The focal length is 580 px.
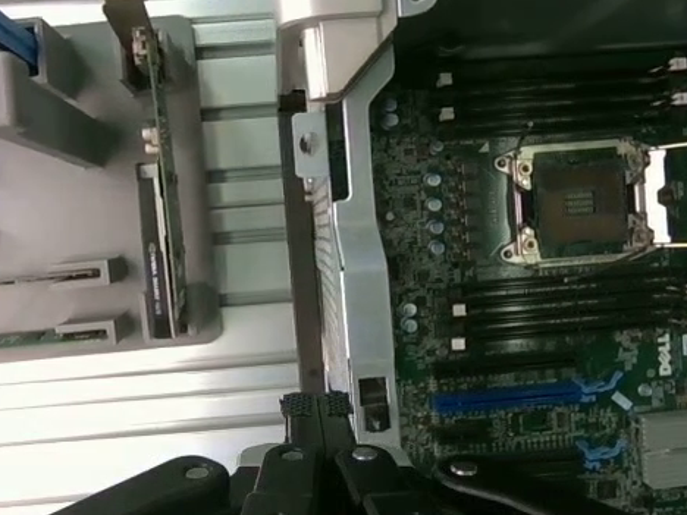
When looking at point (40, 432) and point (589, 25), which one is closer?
point (589, 25)

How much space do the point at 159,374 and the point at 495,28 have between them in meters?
0.28

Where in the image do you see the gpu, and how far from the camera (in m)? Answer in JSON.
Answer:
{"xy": [166, 157], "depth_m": 0.295}

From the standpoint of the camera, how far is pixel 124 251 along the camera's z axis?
0.35 m

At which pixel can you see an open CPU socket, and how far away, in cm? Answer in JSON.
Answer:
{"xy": [583, 204], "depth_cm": 36.7}

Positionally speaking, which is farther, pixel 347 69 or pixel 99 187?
pixel 99 187

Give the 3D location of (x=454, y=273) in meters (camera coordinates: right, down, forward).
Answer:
(0.067, 0.010, 0.362)

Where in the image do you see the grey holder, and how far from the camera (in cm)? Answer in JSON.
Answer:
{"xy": [53, 69], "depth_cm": 31.6}

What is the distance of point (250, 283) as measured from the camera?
36.9cm

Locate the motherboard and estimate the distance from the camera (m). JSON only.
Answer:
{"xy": [565, 319], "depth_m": 0.370}

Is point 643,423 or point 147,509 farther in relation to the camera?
point 643,423

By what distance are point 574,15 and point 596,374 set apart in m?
0.22

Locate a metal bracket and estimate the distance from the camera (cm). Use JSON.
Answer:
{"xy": [157, 216], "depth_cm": 28.2}

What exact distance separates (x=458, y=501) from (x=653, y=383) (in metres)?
0.33

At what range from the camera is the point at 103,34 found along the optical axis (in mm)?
344

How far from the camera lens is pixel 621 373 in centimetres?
36.1

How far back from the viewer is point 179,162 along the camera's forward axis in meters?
0.35

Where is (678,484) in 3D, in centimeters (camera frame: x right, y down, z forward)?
(20.8, 14.2, 37.9)

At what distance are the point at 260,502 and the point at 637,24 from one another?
328mm

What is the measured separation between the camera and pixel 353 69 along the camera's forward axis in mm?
204

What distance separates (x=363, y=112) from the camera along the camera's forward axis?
0.718 feet

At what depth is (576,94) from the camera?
362 millimetres
